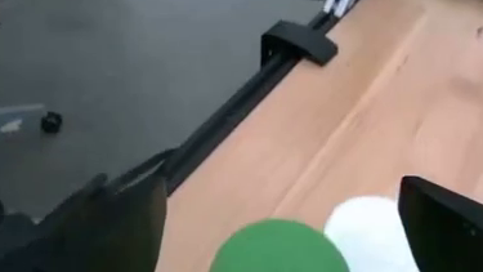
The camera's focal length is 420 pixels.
Q: quick check: the white cap @ [363, 226] left or right of the tool tip
A: Should be right.
Q: How much does the wrist need to advance for the fingertips to be even with the white cap @ [363, 226]?
A: 1.5in more.
